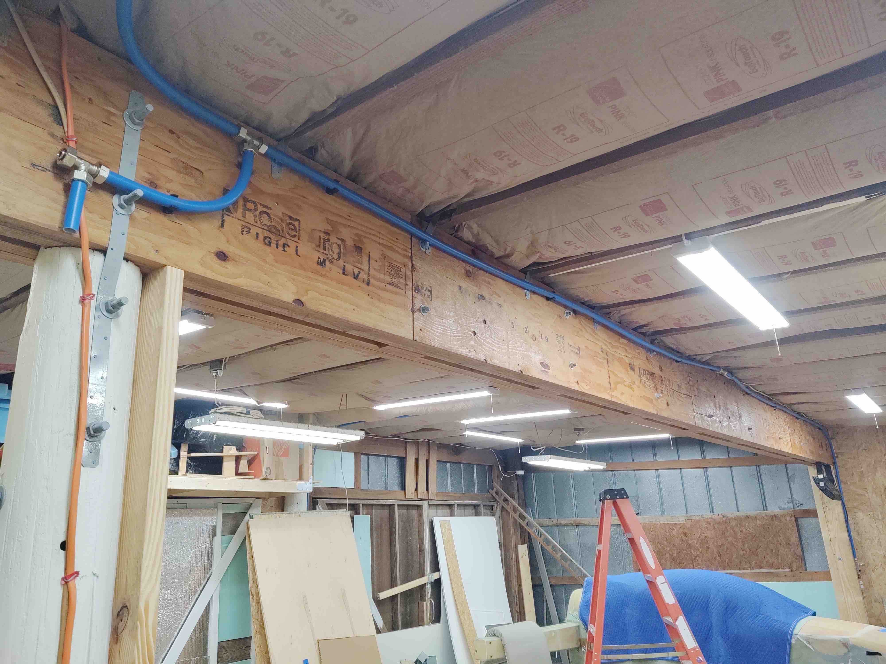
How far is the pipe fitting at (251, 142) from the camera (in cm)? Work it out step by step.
Edge pixels: (237, 132), (264, 154)
Actual size ≈ 7.9 cm
Size in pixels = √((264 - 237)² + (154 - 132)²) = 35 px
Focal length ≈ 690 px
Distance = focal length · actual size / size in pixels = 690 · 7.9 / 35 = 155.7 cm
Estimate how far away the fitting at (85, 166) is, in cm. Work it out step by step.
Edge pixels: (57, 154), (105, 180)
Actual size ≈ 9.9 cm
Size in pixels = √((105 - 57)² + (180 - 154)²) = 55 px
Distance = focal length · actual size / size in pixels = 690 · 9.9 / 55 = 124.2 cm
